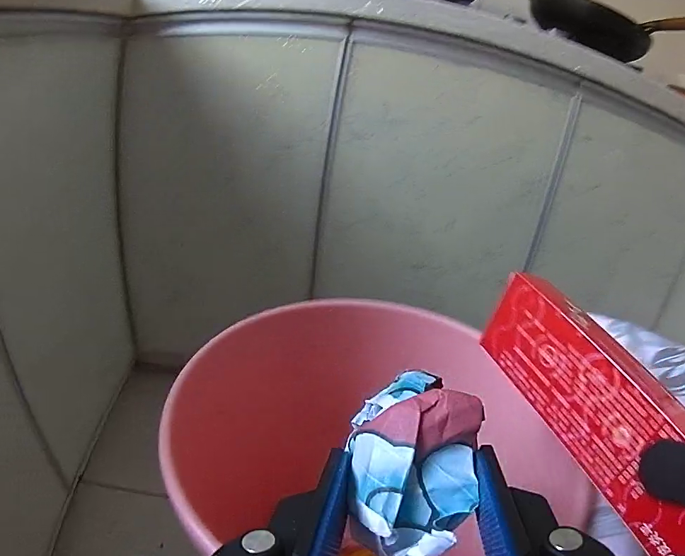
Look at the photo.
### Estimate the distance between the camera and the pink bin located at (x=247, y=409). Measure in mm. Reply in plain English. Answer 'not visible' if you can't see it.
I'd estimate 273 millimetres.

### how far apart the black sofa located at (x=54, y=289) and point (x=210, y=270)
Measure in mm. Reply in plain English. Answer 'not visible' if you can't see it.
not visible

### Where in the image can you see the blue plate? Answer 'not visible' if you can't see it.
not visible

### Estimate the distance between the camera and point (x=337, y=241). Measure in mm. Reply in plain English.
Roughly 767 millimetres.

